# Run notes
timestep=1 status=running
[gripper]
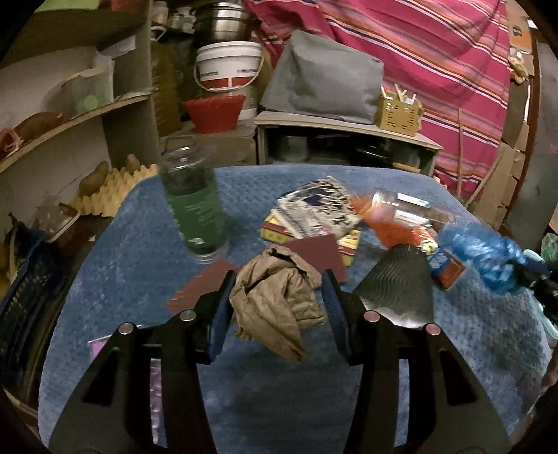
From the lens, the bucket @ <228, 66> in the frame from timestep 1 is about 0.70 m away.
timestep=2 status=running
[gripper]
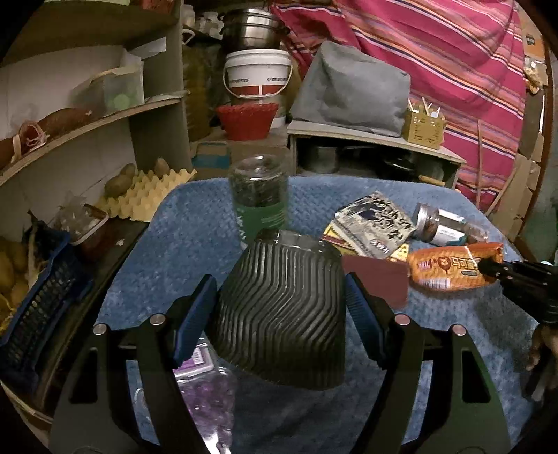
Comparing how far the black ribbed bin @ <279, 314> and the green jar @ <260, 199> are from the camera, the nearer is the black ribbed bin.
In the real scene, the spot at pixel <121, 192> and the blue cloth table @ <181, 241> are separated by 0.45 m, point to point.
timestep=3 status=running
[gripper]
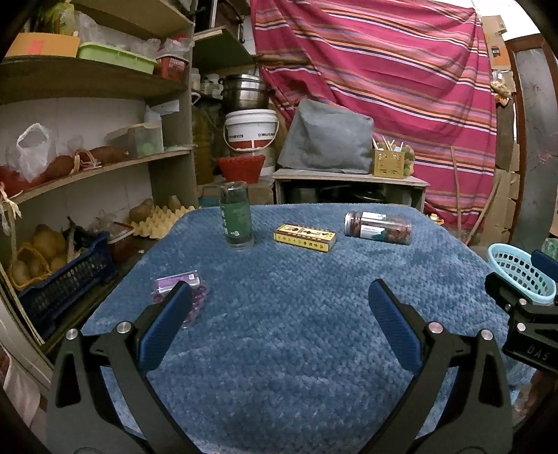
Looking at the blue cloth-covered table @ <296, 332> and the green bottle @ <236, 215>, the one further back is the green bottle.
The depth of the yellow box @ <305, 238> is 0.42 m.
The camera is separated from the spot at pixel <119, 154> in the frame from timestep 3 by 0.51 m.
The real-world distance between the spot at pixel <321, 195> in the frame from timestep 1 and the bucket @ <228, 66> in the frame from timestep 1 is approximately 0.78 m.
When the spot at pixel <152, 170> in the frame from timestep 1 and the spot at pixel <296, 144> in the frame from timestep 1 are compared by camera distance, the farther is the spot at pixel <296, 144> in the frame from timestep 1.
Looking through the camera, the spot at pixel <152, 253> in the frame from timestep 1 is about 0.25 m away.
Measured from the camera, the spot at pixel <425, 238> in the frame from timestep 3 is 0.42 m away.
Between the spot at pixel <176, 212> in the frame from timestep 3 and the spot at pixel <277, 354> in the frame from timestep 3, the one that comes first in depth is the spot at pixel <277, 354> in the frame from timestep 3.
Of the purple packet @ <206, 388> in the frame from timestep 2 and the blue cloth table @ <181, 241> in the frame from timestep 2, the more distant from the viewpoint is the blue cloth table.
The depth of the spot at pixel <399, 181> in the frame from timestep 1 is 0.41 m.
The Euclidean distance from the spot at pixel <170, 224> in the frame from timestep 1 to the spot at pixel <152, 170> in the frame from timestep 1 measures 0.47 m.
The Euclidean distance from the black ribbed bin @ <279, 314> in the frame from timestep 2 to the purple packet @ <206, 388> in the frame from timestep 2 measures 0.13 m.
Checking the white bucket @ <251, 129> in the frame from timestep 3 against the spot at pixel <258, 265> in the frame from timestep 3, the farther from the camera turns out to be the white bucket @ <251, 129> in the frame from timestep 3.
